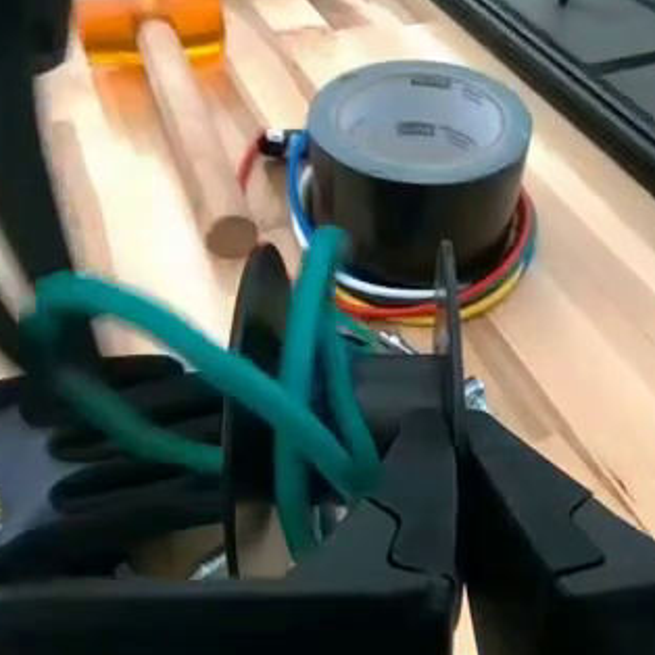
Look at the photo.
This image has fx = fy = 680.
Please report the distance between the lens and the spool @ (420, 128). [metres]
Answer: 0.324
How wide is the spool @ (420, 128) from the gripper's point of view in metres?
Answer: 0.096
